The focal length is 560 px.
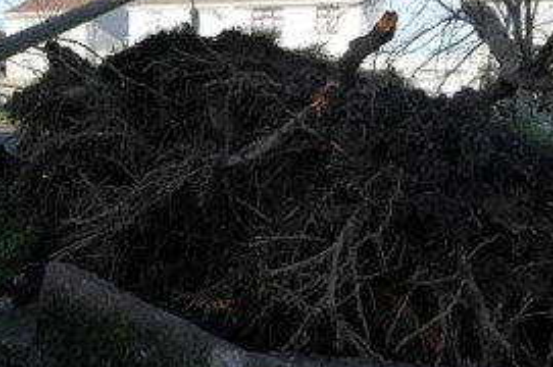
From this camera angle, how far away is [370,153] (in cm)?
230

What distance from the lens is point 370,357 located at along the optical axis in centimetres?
179

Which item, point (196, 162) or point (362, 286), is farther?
point (196, 162)

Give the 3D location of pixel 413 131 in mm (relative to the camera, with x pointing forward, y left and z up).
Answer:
(2346, -586, 225)

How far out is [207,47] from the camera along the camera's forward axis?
10.5 ft

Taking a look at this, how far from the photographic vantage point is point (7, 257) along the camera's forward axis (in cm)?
341

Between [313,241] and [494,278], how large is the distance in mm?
696

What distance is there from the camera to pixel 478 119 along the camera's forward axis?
8.33ft

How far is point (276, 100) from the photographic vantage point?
8.45ft

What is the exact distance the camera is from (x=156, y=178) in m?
2.61

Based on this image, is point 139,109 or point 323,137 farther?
point 139,109

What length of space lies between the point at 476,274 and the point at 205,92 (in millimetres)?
1555

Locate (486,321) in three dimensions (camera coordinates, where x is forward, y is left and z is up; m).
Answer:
(1.81, -0.69, -0.44)

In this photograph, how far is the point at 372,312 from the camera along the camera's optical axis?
2.12 metres

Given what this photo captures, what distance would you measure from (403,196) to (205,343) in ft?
2.85

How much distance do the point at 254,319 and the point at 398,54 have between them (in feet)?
14.6

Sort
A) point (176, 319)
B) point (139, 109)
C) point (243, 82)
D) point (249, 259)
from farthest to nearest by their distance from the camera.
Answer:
point (139, 109), point (243, 82), point (249, 259), point (176, 319)

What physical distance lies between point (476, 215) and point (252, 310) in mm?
923

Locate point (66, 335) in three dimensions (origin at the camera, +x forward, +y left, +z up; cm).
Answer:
(213, 74, -54)

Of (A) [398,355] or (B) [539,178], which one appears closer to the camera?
(A) [398,355]

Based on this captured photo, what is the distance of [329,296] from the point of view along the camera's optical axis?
1.89m

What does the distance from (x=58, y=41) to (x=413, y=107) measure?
2747 mm

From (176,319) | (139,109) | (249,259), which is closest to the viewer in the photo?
(176,319)
